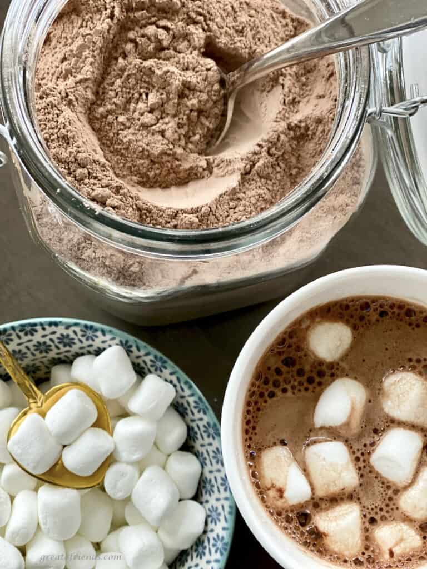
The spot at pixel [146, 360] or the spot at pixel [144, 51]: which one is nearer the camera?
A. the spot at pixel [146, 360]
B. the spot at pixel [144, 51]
B.

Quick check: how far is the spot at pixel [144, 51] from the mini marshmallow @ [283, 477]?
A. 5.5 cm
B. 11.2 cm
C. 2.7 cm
B.

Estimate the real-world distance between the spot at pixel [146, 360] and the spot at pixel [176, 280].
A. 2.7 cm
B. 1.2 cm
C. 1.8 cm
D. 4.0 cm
D.

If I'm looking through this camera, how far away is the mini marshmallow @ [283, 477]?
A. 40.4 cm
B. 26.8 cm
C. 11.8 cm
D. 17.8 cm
B.

